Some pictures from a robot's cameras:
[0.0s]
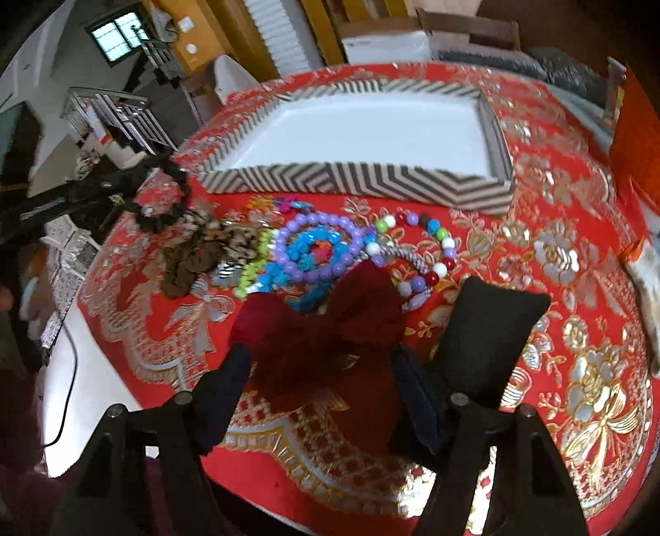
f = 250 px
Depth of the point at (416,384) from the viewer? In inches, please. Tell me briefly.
The depth is 3.1 in.
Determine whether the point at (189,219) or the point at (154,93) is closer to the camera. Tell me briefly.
The point at (189,219), I think.
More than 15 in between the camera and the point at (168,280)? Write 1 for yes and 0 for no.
0
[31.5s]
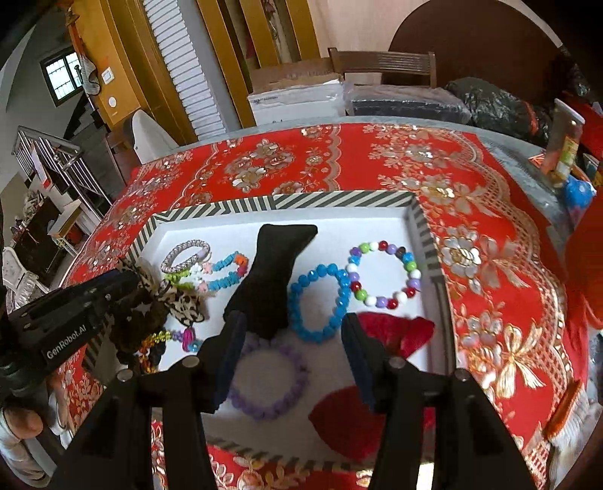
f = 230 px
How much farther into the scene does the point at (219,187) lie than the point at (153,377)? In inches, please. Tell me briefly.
It's 11.1 in deeper.
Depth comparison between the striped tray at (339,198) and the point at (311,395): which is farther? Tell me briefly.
Probably the striped tray at (339,198).
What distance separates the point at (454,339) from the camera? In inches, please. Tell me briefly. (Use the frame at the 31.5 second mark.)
It's about 4.4 in away.
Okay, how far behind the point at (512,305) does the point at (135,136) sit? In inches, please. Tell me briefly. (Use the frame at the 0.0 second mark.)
Approximately 64.4 in.
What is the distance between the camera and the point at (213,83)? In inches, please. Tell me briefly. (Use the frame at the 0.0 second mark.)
Close to 36.7 in.
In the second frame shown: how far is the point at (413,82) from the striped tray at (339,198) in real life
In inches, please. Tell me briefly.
They're about 33.6 in apart.
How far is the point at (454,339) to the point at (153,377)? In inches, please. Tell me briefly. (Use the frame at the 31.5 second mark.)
It comes to 6.3 in.
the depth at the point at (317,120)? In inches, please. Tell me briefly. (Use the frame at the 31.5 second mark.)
It's roughly 18.5 in from the lens.
